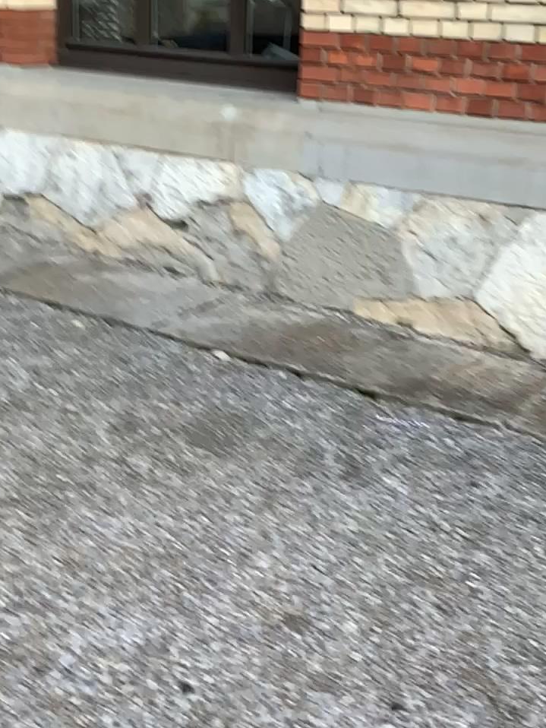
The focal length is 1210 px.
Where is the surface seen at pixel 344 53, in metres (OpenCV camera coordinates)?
(0.29, -1.27, 4.89)

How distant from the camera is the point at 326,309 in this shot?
495 cm

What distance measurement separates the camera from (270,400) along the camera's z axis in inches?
163

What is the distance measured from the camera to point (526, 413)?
4097 millimetres

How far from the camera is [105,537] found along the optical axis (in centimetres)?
320

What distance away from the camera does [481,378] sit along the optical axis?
4341 mm

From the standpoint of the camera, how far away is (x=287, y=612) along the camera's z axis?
290 centimetres

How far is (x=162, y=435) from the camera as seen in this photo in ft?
12.6

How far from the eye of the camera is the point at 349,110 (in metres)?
4.91

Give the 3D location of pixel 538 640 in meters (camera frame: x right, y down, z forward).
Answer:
(0.61, 0.63, 2.85)

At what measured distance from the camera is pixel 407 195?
15.7ft
